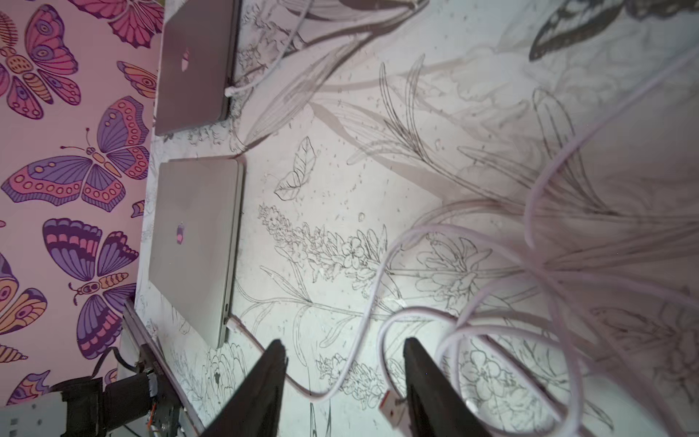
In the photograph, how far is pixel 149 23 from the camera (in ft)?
2.029

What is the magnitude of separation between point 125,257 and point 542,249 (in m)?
0.840

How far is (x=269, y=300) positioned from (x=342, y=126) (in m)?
0.174

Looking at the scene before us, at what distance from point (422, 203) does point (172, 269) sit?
1.365ft

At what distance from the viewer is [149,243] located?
1.738ft

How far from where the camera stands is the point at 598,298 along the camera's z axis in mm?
104

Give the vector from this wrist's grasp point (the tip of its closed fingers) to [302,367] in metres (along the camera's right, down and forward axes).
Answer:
(-0.037, 0.074, 0.120)

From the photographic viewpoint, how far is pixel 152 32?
0.623 meters

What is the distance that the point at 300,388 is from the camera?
21.5 cm

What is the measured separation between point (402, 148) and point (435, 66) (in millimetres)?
50

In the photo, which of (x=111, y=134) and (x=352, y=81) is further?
(x=111, y=134)

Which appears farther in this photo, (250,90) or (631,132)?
(250,90)

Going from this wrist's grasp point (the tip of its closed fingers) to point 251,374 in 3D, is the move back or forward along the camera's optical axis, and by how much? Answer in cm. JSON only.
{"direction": "back", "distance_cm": 1.9}

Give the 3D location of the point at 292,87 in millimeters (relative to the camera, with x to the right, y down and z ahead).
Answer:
(-52, -119, 247)

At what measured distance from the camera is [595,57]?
0.109 m

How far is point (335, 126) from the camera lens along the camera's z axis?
206 mm

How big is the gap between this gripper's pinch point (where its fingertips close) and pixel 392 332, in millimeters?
79

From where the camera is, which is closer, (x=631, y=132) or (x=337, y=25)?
(x=631, y=132)

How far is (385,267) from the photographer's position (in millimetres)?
169

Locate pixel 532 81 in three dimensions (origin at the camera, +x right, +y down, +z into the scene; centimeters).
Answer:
(9.5, -6.3, 12.3)

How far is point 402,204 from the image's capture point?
0.541ft

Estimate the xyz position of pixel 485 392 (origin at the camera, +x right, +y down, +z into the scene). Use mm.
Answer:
(74, 87, 129)

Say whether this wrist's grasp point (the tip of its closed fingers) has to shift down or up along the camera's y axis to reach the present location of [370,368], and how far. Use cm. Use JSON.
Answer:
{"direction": "down", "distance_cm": 5.0}

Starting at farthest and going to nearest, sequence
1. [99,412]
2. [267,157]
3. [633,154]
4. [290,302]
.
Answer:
[99,412] → [267,157] → [290,302] → [633,154]

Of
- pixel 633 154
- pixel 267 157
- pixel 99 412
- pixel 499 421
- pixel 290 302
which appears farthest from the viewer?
pixel 99 412

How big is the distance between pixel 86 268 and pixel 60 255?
0.172 feet

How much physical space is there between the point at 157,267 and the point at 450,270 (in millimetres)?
499
